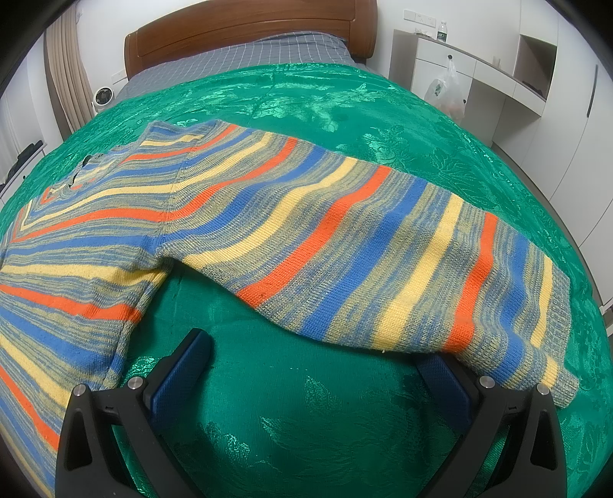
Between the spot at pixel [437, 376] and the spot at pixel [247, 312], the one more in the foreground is the spot at pixel [437, 376].
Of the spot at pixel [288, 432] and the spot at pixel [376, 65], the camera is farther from the spot at pixel [376, 65].
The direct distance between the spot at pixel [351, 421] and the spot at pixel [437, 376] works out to 3.6 cm.
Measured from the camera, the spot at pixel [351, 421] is 7.4 cm away.
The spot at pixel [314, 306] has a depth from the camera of 9.0 cm.
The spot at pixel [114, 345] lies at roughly 7.3 cm from the camera.
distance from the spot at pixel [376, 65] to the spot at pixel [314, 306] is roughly 174.7 cm
